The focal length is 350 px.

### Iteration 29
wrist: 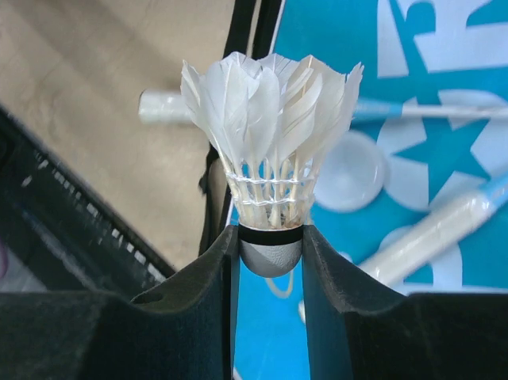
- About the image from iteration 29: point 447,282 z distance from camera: 25.6 centimetres.
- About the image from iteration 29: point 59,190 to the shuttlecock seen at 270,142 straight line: 33.9 centimetres.

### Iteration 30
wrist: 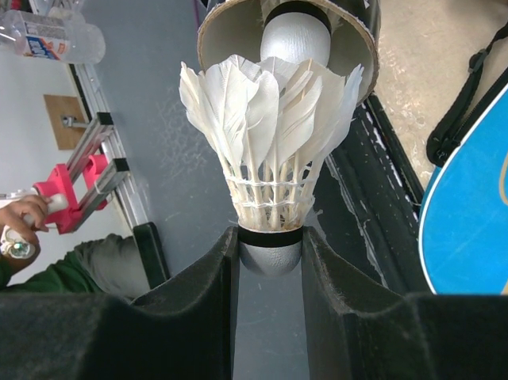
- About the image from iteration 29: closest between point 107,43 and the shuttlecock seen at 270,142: The shuttlecock seen at 270,142.

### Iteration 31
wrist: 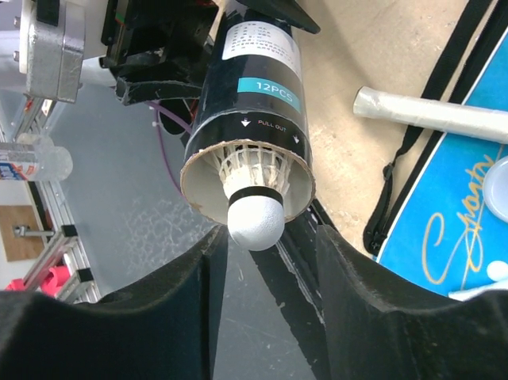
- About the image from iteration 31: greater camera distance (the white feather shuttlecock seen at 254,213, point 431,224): Point 431,224.
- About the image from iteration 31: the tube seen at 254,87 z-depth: 17.4 centimetres.
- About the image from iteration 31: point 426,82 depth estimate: 34.0 centimetres.
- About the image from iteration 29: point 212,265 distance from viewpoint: 9.7 centimetres.
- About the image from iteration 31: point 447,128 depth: 30.0 centimetres.
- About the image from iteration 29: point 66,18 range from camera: 35.3 centimetres.
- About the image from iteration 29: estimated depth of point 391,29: 25.3 centimetres.
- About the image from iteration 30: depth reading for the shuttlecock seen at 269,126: 10.7 centimetres.
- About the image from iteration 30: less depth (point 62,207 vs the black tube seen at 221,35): The black tube seen at 221,35.
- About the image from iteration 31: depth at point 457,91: 31.7 centimetres.
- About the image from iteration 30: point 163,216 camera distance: 66.0 centimetres.
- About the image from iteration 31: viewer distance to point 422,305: 6.2 centimetres.
